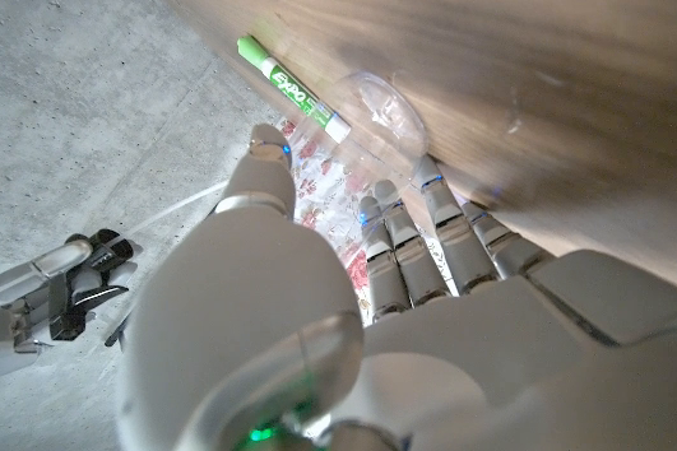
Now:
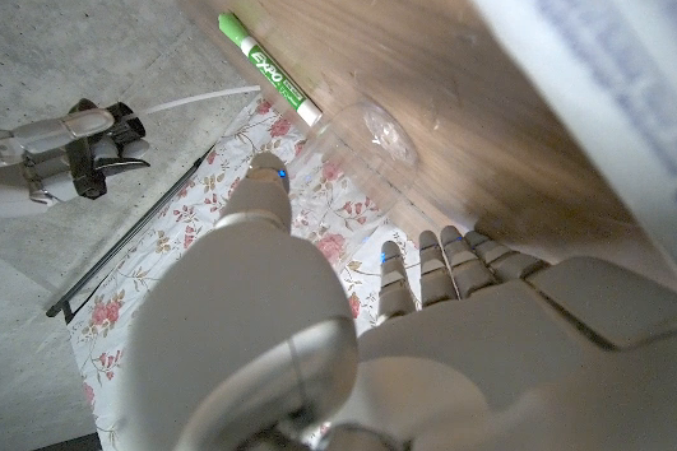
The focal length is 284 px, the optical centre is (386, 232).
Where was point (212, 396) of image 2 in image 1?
moved
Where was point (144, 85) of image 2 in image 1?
[177, 122]
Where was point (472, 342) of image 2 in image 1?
moved
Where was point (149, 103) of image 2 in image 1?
[183, 138]
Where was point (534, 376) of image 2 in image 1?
moved
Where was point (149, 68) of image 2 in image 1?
[181, 104]
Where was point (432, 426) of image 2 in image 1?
moved
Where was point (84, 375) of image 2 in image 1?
hidden
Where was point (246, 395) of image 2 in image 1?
moved
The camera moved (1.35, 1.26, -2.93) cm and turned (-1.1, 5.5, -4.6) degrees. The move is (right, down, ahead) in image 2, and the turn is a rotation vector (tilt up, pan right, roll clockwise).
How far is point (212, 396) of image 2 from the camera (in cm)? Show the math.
In image 1: it moved, so can't triangulate
Depth ≈ 3.9 cm
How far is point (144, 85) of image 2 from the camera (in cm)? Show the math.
In image 1: (177, 122)
Lens distortion: small, but non-square pixels can throw off triangulation
Depth ≈ 70.2 cm
